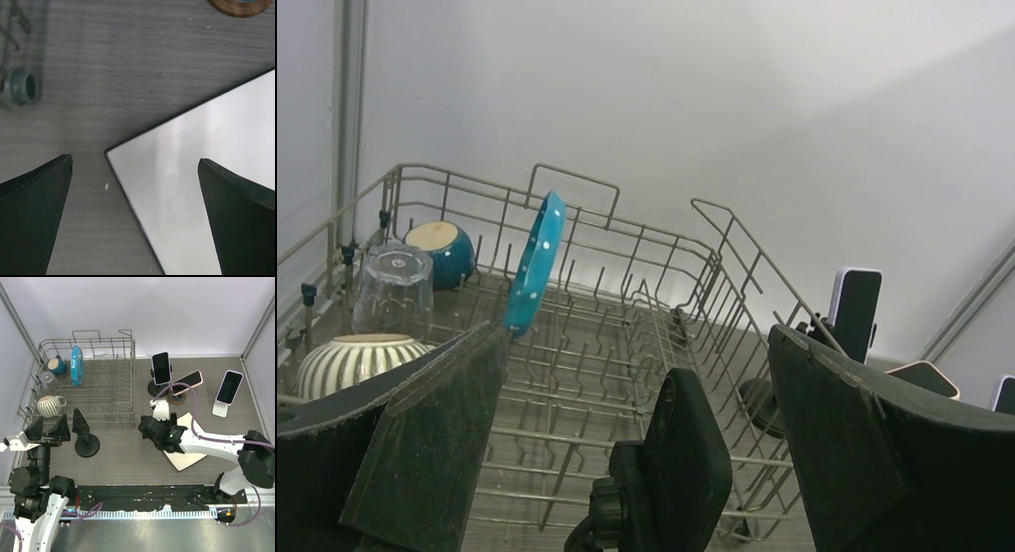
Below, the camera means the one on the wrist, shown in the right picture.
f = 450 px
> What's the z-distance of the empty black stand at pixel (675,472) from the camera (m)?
approx. 0.211 meters
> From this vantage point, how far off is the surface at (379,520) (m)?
approx. 0.077 meters
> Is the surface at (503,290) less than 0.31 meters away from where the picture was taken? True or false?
false
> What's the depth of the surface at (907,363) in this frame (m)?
approx. 1.038 meters
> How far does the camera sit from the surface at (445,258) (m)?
approx. 0.551 meters
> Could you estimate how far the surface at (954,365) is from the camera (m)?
approx. 0.971 meters
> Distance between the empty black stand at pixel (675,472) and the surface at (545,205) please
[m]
approx. 0.397 meters
